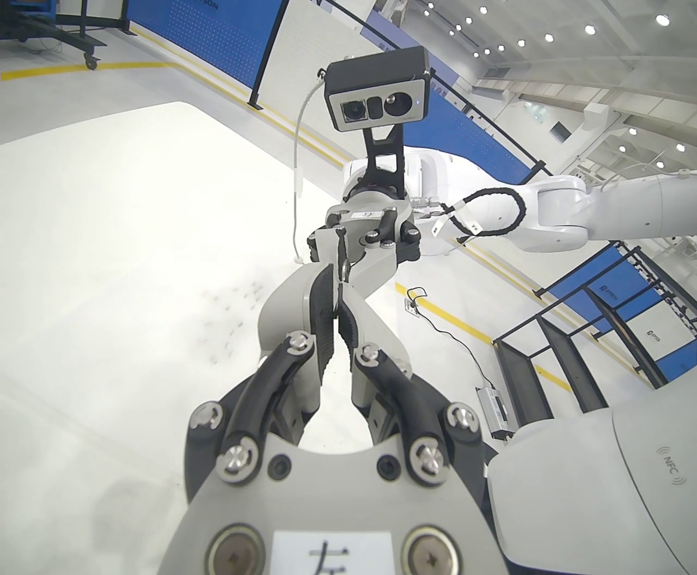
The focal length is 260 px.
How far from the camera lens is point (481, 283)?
281.0 centimetres

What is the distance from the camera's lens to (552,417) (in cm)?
173.9

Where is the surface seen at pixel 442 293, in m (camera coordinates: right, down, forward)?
(0.869, 0.047, 2.178)

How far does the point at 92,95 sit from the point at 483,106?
5.944 metres

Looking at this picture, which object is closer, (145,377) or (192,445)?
(192,445)

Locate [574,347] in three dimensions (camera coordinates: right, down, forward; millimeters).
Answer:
(1672, 428, 1762)

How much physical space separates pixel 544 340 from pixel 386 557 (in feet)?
11.291

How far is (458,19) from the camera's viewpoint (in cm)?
455.4

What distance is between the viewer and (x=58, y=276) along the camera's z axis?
22.1 centimetres

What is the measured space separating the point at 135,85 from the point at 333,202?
2282 mm

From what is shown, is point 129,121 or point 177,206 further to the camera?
point 129,121

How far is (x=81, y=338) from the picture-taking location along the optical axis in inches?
8.07

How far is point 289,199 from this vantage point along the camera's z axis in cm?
53.4

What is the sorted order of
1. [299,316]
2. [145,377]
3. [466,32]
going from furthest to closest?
[466,32] > [145,377] > [299,316]

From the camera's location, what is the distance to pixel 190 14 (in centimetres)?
216.4

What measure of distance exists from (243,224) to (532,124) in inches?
233.17

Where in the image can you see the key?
(344, 271)

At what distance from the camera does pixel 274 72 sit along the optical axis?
8.011 ft
